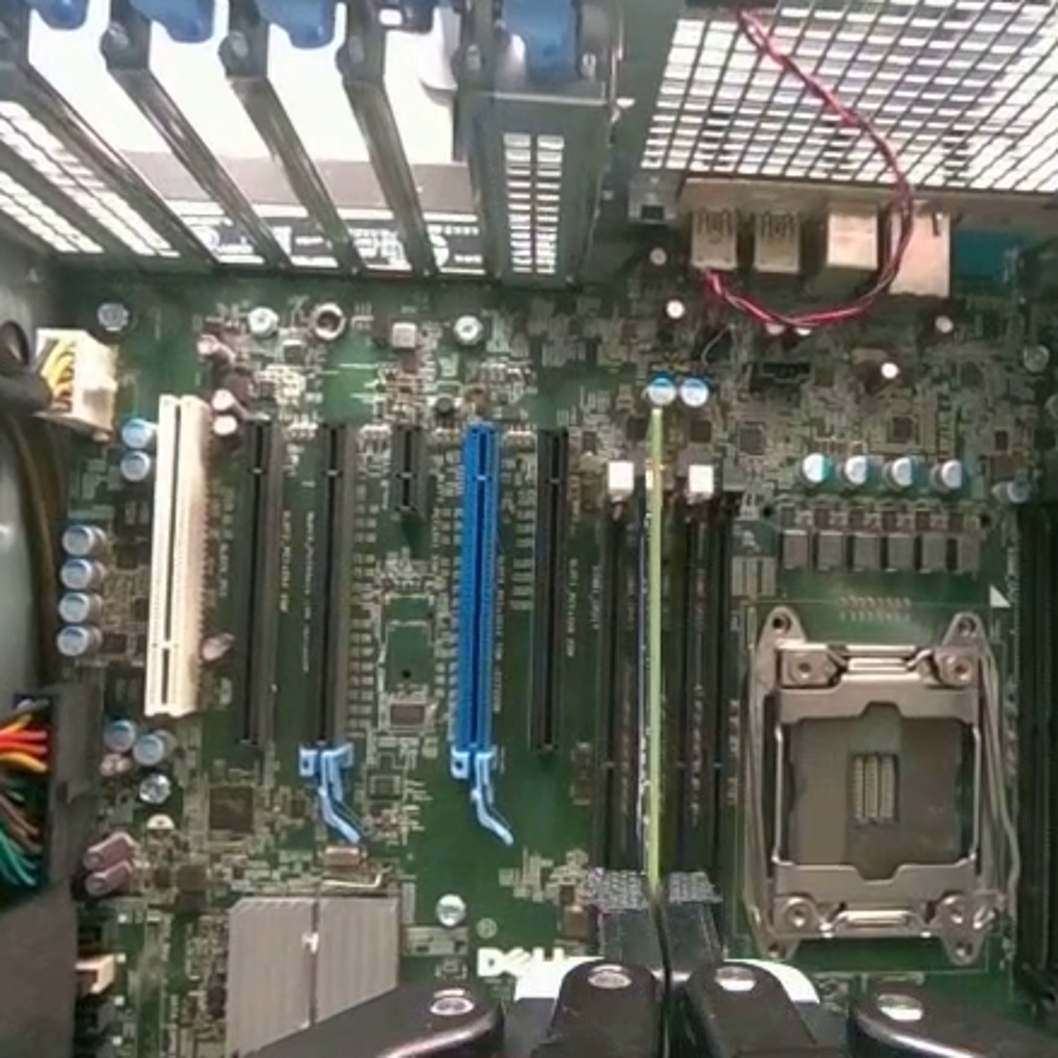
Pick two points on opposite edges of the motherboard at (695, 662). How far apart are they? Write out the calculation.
Physical size ≈ 26.3 cm
Opposite edges: (104, 692), (1019, 647)
Size in pixels = √((1019 - 104)² + (692 - 647)²) = 916 px
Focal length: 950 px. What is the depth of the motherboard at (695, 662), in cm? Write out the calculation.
Distance from the camera = focal length × physical size / size in pixels = 950 × 26.3 / 916 = 27.3 cm
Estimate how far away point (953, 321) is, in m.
0.29
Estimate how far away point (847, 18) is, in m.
0.18
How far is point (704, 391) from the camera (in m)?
0.27
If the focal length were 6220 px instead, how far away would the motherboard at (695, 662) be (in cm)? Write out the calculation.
Distance from the camera = focal length × physical size / size in pixels = 6220 × 26.3 / 916 = 178.6 cm
